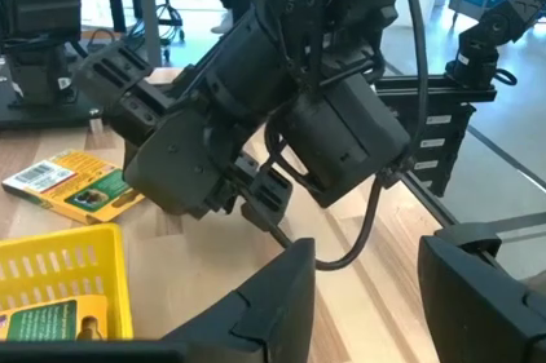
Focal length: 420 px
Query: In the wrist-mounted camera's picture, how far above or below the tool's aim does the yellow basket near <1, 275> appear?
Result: down by 84 millimetres
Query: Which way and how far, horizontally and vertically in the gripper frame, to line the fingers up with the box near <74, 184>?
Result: left by 247 millimetres, down by 75 millimetres
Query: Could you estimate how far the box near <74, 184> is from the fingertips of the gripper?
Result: 364 millimetres
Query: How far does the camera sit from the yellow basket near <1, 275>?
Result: 252 millimetres
